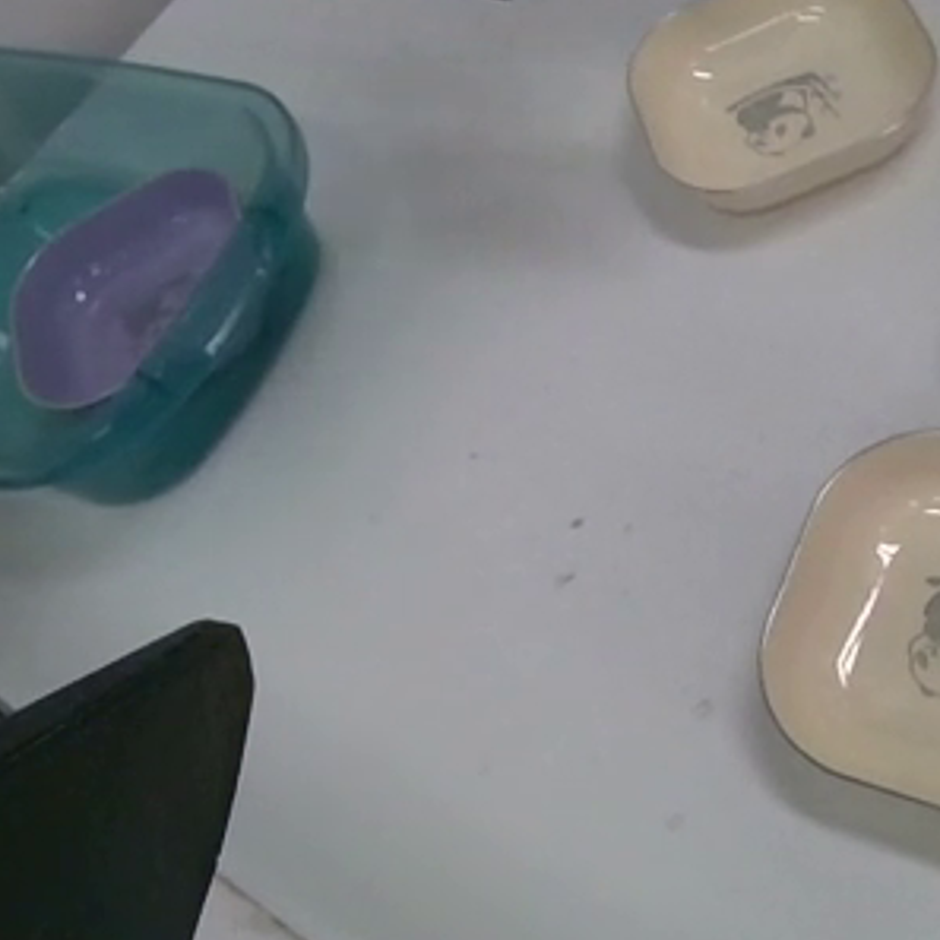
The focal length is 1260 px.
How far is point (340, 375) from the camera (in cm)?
64.6
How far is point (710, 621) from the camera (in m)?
0.512
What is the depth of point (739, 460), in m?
0.546
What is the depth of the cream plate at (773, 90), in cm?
62.6
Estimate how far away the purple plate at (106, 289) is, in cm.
68.9
